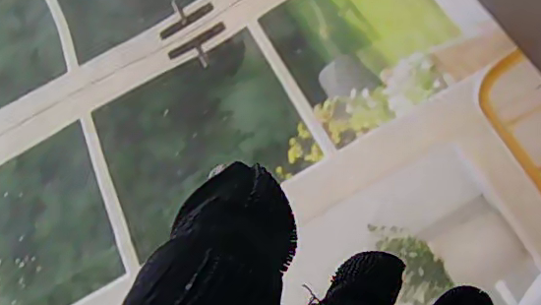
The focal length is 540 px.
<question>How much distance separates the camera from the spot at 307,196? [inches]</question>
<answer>About 19.8 in.</answer>
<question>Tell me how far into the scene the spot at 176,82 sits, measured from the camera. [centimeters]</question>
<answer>About 61.4 cm.</answer>
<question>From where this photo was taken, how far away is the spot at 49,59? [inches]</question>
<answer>About 27.8 in.</answer>
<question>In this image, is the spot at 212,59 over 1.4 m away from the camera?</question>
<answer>No.</answer>
